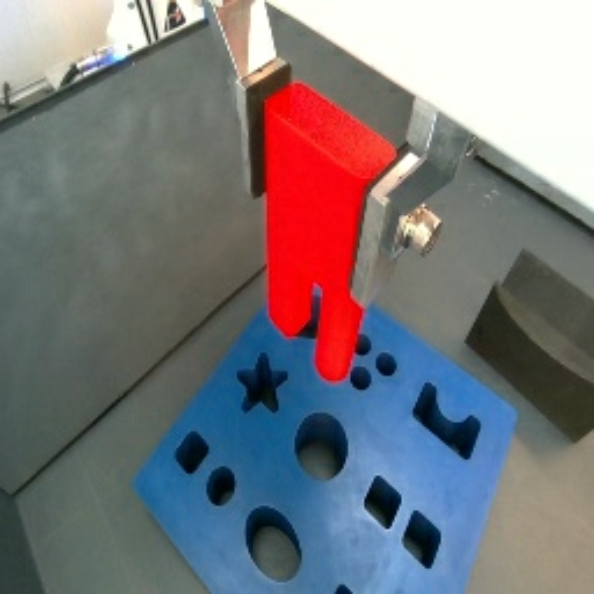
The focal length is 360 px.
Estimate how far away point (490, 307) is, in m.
0.351
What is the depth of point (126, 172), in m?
0.362
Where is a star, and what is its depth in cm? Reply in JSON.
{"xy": [261, 381], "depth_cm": 35.6}
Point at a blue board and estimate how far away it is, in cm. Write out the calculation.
Location: (418, 446)
Opposite edges: (156, 450), (506, 450)
Apparent span = 506 - 156 = 350 px
Real span: about 28.5 cm
Distance = focal length * real span / apparent span = 360 * 28.5 / 350 = 29.3 cm
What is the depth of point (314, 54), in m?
0.465
